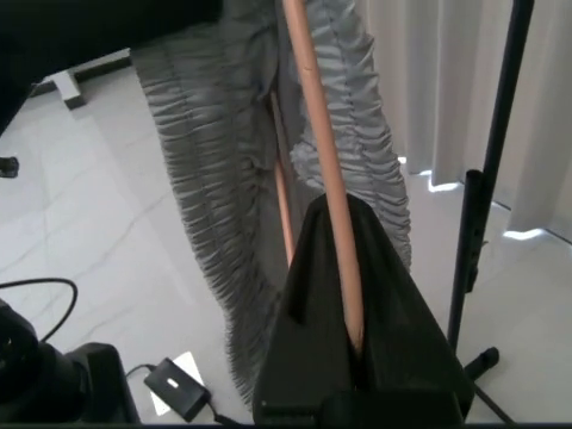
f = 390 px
Q: If you stretched a string from the spot at (110, 224) straight to the spot at (439, 299), how long would it be?
A: Looks like 1.45 m.
Q: Is the spot at (110, 224) located more distant from the camera compared to the spot at (465, 328)? True or false?
A: True.
Q: Along the viewing direction, how far away is the spot at (439, 299)?
A: About 1.21 m from the camera.
Q: Checking: how far is the spot at (124, 135) from my camera right now?
A: It's roughly 2.47 m from the lens.
Q: please estimate depth for the spot at (100, 159)
A: Roughly 2.30 m from the viewpoint.
